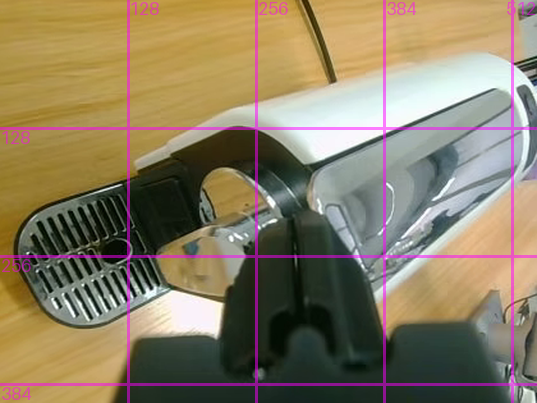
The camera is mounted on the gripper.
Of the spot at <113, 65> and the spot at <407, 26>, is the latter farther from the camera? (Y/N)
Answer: Y
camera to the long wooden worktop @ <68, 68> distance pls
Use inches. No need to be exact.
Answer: 11 inches
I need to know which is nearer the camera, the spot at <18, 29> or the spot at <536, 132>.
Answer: The spot at <536, 132>
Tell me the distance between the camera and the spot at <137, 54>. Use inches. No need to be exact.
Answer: 12 inches
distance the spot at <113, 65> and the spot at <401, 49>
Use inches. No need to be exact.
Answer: 15 inches
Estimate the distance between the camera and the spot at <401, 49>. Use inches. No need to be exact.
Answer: 21 inches
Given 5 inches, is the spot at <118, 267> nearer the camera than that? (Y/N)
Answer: N
